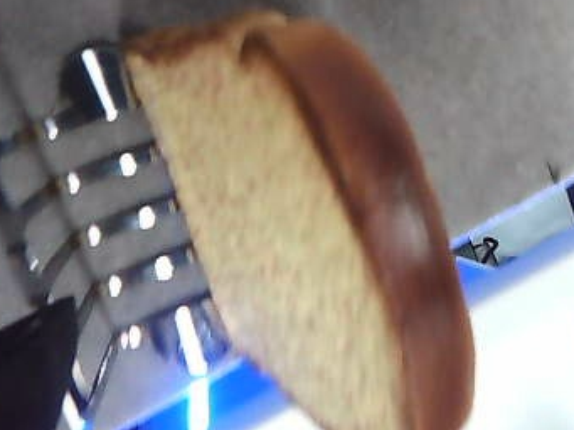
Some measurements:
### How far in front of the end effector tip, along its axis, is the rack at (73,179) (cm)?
approx. 12.2 cm

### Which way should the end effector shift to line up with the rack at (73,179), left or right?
left

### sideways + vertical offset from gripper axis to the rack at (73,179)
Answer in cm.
8.8 cm to the left, 2.3 cm down

